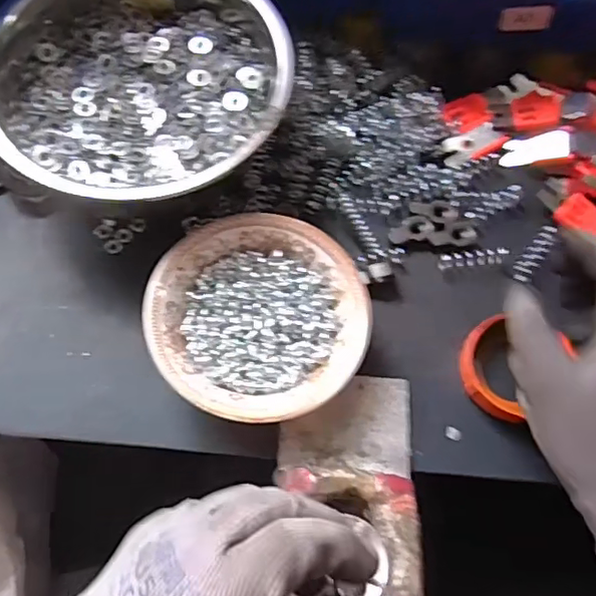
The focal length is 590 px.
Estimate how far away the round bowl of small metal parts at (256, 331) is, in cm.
35.5
